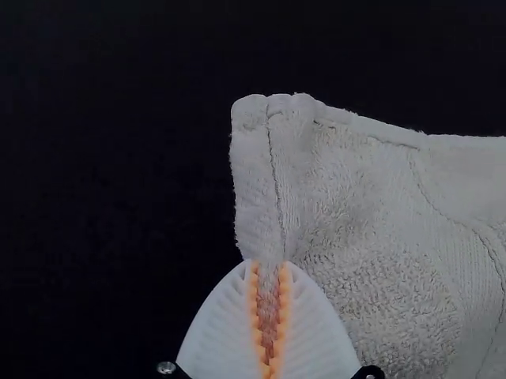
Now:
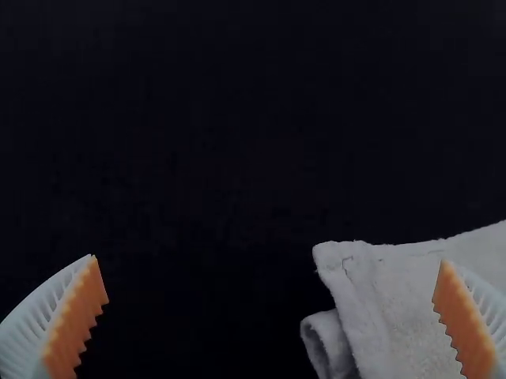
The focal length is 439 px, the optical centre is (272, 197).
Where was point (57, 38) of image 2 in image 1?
out of view
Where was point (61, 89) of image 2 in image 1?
out of view
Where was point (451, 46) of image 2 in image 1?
[487, 61]
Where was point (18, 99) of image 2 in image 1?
out of view
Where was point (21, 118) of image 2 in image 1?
out of view
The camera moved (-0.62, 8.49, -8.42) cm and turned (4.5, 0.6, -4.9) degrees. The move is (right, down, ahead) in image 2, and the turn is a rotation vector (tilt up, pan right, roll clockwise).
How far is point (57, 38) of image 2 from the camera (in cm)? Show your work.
Match in image 1: out of view, so can't triangulate
Depth by eye ≈ 30.0 cm
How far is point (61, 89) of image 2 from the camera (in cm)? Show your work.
Match in image 1: out of view, so can't triangulate
Depth by eye ≈ 26.8 cm
